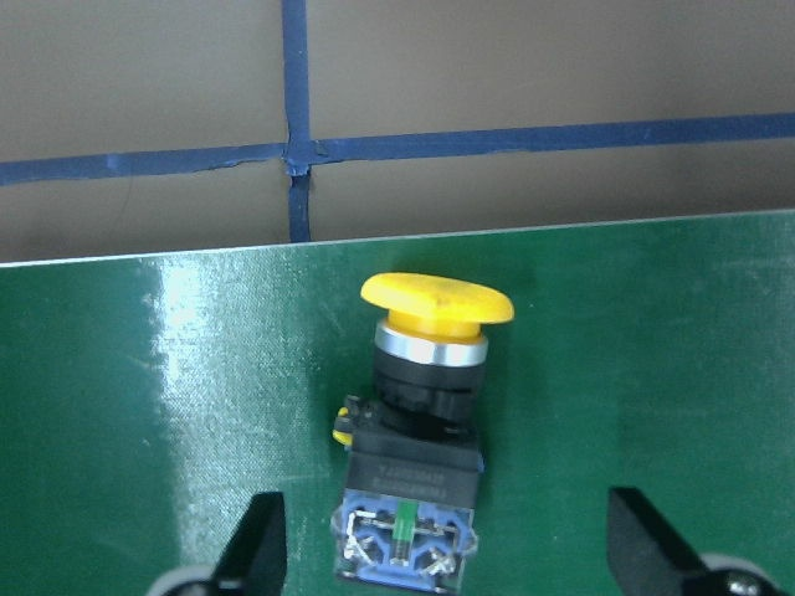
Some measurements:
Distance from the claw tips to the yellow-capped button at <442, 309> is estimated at 5.5 centimeters.
